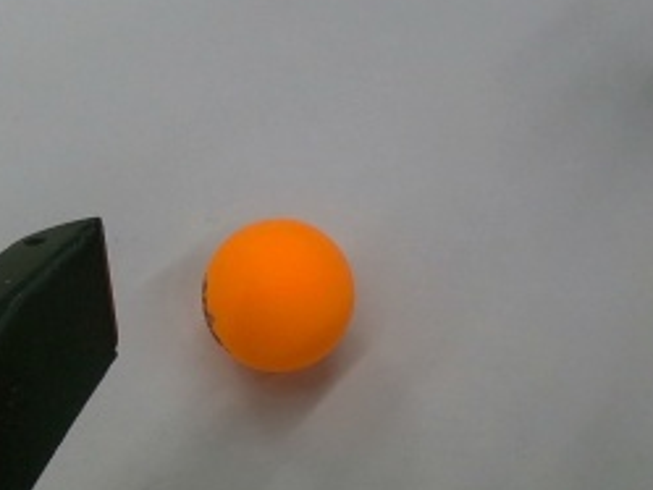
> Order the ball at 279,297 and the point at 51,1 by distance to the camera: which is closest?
In the comparison between the ball at 279,297 and the point at 51,1, the closer to the camera is the ball at 279,297.
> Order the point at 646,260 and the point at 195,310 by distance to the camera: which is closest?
In the comparison between the point at 646,260 and the point at 195,310, the closer to the camera is the point at 195,310.
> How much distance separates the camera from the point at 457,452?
From where the picture was taken, the point at 457,452 is about 0.16 metres away.
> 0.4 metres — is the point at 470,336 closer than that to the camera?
Yes
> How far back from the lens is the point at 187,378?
The distance from the camera to the point at 187,378 is 0.16 metres.
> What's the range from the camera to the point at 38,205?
The z-distance from the camera to the point at 38,205 is 0.18 metres.
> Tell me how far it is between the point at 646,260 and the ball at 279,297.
The actual distance between the point at 646,260 and the ball at 279,297 is close to 0.15 metres.
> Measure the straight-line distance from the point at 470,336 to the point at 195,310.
The straight-line distance between the point at 470,336 and the point at 195,310 is 0.08 metres.
